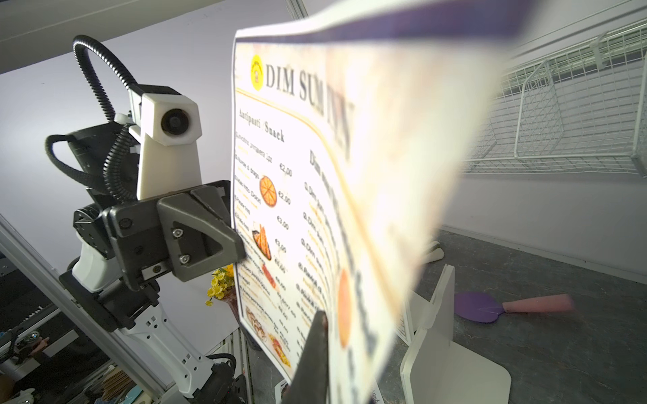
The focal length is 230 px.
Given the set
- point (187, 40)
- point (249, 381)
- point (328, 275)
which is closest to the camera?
point (328, 275)

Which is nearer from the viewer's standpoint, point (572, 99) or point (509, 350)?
point (572, 99)

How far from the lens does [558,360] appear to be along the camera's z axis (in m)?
0.359

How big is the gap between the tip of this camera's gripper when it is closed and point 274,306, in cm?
6.1

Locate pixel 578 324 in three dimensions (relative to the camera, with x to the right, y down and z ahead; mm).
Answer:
(430, 204, 383)

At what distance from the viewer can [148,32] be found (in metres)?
0.639

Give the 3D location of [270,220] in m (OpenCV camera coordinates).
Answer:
(-0.032, 0.013, 0.132)

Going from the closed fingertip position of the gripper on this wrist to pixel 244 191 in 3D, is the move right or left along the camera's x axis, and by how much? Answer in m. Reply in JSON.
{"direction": "left", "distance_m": 0.054}

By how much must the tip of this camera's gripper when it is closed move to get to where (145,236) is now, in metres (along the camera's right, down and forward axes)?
(-0.126, -0.025, 0.062)

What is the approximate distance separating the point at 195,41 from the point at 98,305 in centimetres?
69.1

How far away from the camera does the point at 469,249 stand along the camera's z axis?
626mm

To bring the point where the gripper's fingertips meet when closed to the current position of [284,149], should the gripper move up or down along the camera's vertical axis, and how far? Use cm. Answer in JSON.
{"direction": "up", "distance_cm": 7.1}

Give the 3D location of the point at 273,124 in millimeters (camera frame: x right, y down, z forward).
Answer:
(-25, -32, 109)

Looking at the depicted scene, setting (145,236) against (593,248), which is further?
(593,248)

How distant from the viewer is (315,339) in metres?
0.075

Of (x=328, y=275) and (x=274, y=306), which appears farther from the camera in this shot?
(x=274, y=306)

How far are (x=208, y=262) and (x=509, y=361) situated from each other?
19.96 inches

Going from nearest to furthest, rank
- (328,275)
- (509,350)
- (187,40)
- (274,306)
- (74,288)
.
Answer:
(328,275)
(274,306)
(74,288)
(509,350)
(187,40)

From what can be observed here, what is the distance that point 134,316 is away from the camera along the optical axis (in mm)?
394

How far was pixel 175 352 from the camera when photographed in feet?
1.444

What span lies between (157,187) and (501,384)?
21.22 inches

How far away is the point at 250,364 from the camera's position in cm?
65.5

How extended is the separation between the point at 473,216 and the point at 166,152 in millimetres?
710

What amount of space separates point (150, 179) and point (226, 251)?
3.10 inches

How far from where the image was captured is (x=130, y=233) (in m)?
0.150

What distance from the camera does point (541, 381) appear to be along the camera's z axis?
348mm

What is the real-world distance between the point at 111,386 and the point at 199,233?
1088 mm
